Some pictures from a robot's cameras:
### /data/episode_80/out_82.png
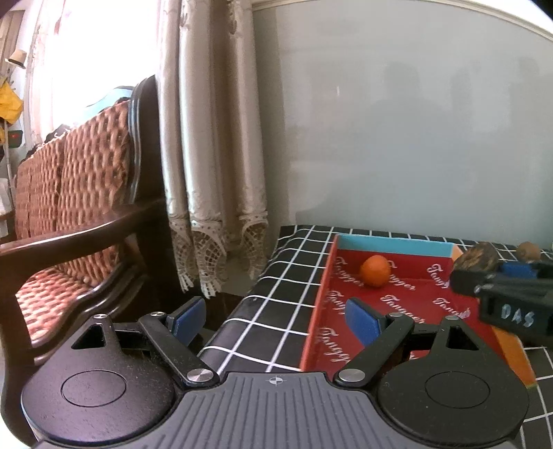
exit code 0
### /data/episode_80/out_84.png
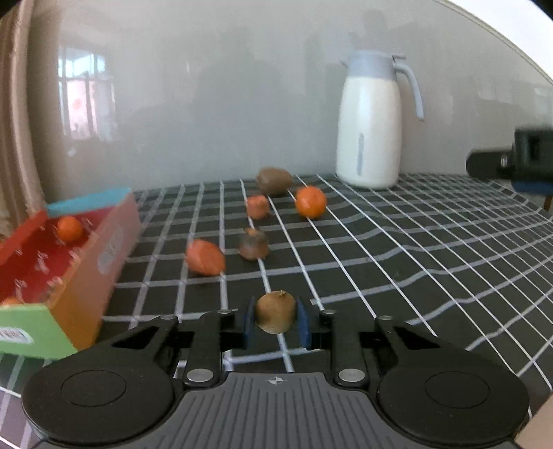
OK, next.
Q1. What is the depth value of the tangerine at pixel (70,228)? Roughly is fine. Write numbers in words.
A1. Twenty-seven centimetres

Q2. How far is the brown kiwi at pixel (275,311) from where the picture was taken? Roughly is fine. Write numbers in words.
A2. Twelve centimetres

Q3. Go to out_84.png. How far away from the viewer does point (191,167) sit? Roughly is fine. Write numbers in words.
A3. Fifty-one centimetres

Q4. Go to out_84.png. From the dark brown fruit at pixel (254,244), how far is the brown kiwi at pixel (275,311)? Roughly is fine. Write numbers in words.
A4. Fourteen centimetres

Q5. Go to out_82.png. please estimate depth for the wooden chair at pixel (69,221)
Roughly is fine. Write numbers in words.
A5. Sixty-three centimetres

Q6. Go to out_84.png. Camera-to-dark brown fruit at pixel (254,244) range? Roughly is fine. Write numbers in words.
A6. Twenty-six centimetres

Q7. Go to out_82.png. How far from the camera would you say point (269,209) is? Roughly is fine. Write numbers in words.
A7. Sixty centimetres

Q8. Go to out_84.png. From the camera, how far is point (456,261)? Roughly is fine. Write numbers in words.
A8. Twenty-five centimetres

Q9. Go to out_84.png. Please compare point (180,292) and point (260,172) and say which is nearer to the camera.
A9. Point (180,292)

